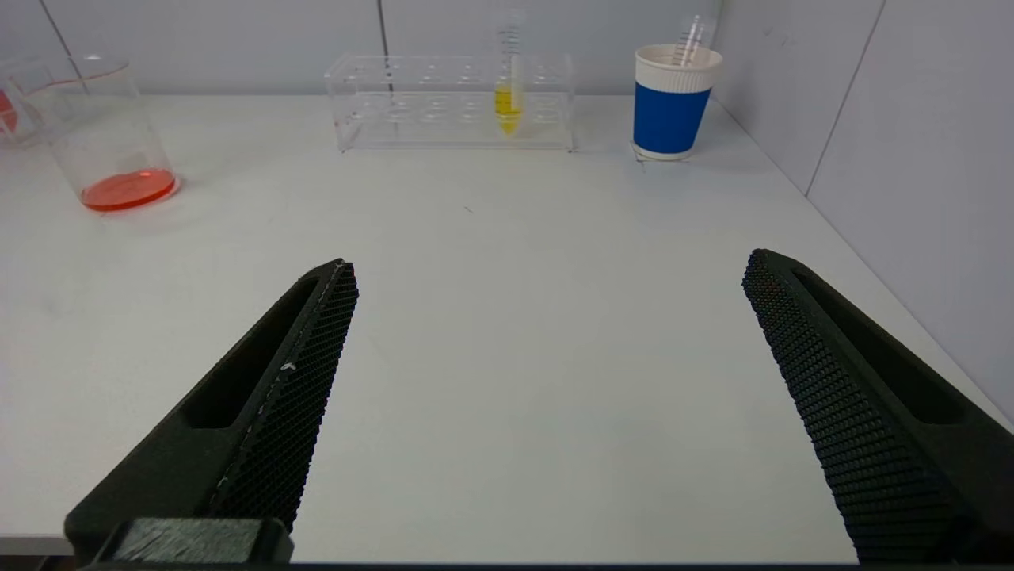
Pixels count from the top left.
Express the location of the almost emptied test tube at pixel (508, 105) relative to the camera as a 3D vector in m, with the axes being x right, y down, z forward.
(-0.002, -0.180, 0.499)
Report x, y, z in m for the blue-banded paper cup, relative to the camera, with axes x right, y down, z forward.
(0.143, -0.180, 0.450)
